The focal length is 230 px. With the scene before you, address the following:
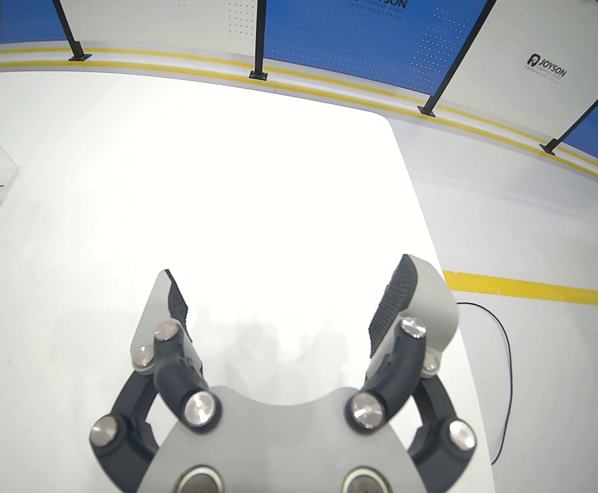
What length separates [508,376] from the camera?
2.427 feet

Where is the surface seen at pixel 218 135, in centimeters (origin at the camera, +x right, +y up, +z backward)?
(-10.1, 14.5, -31.9)

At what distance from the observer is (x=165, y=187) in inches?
10.05

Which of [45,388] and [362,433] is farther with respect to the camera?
[45,388]

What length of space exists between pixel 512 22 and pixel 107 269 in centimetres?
270.9

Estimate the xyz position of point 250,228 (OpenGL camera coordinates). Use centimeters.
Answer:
(-4.2, 1.0, -23.8)

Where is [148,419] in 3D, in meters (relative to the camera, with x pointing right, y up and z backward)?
(-0.092, -0.118, -0.142)

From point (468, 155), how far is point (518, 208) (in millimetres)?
581

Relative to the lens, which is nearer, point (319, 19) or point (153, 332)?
point (153, 332)

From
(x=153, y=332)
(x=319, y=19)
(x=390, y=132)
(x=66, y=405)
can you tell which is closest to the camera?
(x=153, y=332)

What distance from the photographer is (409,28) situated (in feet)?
4.589

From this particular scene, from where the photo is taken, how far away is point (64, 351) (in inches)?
6.17

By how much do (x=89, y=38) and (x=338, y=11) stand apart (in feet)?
5.425

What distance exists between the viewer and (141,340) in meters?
0.079

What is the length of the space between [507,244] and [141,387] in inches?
68.31

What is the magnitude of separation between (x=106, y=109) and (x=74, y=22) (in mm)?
1901

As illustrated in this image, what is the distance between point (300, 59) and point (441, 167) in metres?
1.264

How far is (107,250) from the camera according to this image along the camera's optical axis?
0.674 ft

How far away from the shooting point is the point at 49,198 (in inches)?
8.98

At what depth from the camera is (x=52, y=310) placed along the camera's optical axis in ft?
0.561

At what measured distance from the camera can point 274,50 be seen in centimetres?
141.6

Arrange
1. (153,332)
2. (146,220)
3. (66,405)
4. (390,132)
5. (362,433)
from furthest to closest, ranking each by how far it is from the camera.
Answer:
(390,132)
(146,220)
(66,405)
(153,332)
(362,433)

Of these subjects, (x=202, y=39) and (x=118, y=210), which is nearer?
(x=118, y=210)
